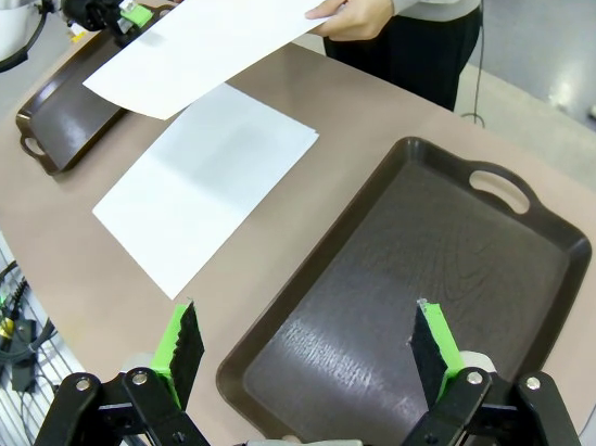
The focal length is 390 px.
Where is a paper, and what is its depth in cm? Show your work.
Position in the image: (207, 171)
Opposite edges: (131, 256), (266, 106)
Size in pixels = √((266 − 131)² + (256 − 106)²) = 202 px
Physical size ≈ 29.4 cm
Depth = focal length × physical size / size in pixels = 390 × 29.4 / 202 = 56.8 cm
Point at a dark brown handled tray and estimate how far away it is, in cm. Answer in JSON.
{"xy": [322, 369], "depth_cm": 39.5}
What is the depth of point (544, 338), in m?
0.36
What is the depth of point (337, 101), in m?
0.57
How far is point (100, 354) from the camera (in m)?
0.44
